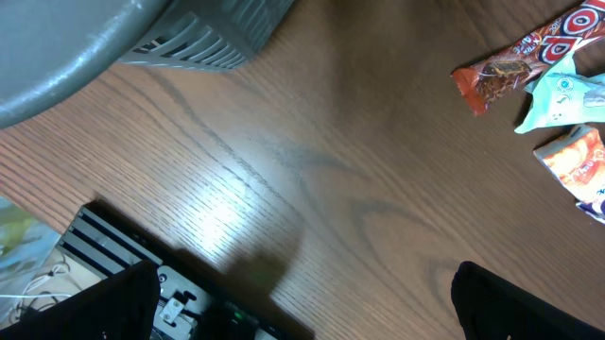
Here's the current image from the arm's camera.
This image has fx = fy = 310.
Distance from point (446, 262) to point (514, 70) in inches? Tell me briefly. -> The estimated distance from point (446, 262) to point (514, 70) is 8.4 in.
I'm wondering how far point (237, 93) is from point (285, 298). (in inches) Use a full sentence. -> Measured point to point, point (285, 298) and point (237, 93) are 9.5 in apart.
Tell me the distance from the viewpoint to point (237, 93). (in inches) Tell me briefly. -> The depth at point (237, 93) is 12.7 in.
